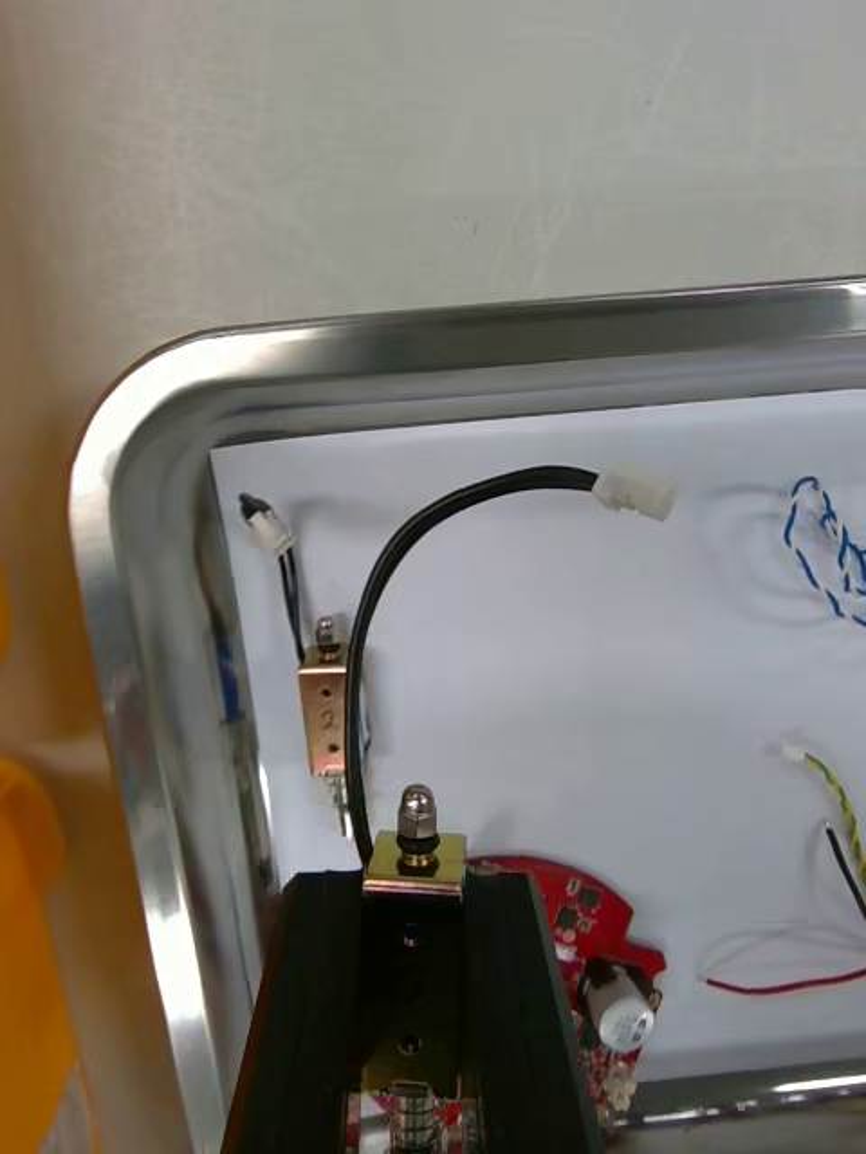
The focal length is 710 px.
> If this image were projected onto a see-through screen, is the white plug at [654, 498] on the left or right for viewers on the projector's side?
A) right
B) left
A)
> If this image were displayed normally, would the part of the metal tray at [148, 538] show up on the right or left half?
A) left
B) right
A)
